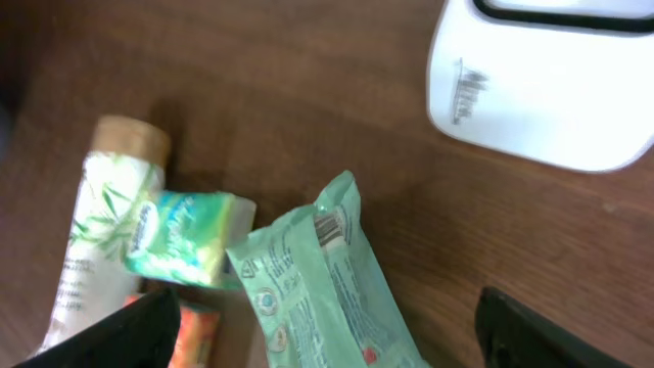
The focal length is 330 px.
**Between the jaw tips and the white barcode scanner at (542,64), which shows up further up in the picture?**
the white barcode scanner at (542,64)

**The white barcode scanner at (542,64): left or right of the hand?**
right

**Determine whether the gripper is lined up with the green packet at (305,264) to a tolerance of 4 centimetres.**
yep

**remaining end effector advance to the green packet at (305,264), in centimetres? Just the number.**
4.2

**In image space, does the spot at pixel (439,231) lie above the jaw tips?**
yep

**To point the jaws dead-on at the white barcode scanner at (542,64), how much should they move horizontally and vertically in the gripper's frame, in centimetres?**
right 8.3, up 6.0

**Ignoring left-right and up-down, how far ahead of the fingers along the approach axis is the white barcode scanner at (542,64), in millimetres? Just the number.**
62

